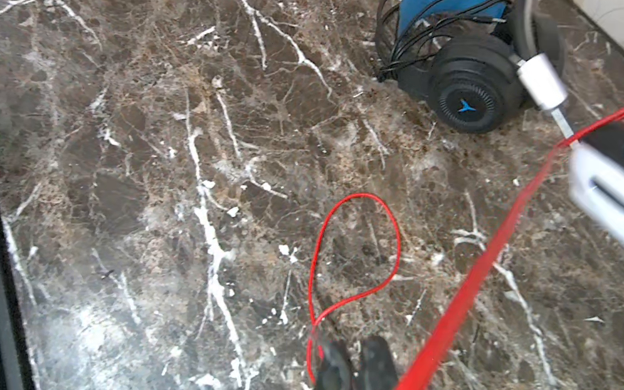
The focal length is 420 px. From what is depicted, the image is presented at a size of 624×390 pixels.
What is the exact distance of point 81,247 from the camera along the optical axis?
432mm

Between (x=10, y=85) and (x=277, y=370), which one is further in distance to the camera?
(x=10, y=85)

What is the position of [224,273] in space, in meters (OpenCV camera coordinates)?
(-0.077, 0.064, 0.417)

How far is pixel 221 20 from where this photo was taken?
1.715 feet

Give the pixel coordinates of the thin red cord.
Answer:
[472, 289]

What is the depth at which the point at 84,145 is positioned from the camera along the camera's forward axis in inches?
18.44

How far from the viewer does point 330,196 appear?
1.438 ft

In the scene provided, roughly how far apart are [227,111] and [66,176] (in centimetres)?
16.7

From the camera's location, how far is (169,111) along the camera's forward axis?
47.8cm

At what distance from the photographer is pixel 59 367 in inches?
15.68

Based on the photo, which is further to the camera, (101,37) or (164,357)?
(101,37)

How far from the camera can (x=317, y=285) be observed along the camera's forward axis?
1.345ft

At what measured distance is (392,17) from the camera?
0.517 meters

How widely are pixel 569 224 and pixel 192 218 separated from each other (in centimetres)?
37.9

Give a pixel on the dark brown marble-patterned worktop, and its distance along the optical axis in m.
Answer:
(146,88), 0.491 m

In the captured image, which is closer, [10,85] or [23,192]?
[23,192]

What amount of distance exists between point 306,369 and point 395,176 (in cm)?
18.8

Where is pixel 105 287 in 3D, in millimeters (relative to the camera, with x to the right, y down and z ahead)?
(-181, 72, 418)

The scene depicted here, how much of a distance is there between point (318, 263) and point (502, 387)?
0.185 m
